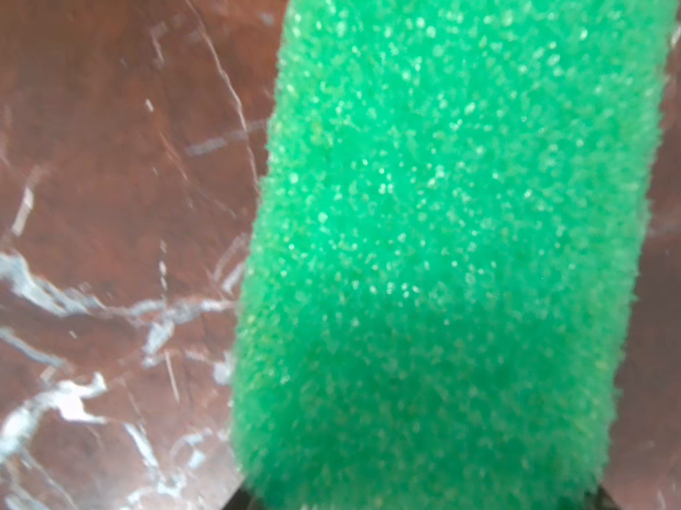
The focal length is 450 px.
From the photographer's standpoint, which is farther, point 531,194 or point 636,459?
point 636,459

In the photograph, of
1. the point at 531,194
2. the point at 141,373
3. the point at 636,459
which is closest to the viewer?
the point at 531,194

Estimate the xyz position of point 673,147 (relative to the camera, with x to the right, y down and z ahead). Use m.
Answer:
(0.103, -0.031, 0.123)

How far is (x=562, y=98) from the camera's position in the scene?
0.230ft

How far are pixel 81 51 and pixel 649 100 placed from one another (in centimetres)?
16.6

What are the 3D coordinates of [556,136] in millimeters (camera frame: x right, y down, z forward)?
(36, -19, 71)

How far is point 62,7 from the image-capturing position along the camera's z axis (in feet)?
0.523

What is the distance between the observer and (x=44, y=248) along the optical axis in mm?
158

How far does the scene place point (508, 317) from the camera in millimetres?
73

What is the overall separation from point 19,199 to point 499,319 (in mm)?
154

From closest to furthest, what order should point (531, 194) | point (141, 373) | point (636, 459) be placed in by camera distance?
point (531, 194) < point (636, 459) < point (141, 373)

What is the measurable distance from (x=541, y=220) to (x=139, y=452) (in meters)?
0.134

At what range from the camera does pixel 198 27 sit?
0.151 m

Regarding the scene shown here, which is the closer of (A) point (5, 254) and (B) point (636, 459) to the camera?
(B) point (636, 459)

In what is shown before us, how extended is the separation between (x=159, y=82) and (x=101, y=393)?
0.090 meters

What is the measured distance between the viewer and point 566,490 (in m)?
0.078

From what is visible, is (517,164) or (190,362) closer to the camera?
(517,164)

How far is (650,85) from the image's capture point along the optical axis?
0.070 meters

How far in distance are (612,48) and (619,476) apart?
0.113 meters

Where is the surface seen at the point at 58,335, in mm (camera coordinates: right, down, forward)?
(-83, 21, 156)

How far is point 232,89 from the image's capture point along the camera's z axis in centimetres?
14.9

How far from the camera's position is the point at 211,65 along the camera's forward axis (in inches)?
5.90

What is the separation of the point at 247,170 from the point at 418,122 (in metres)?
0.083
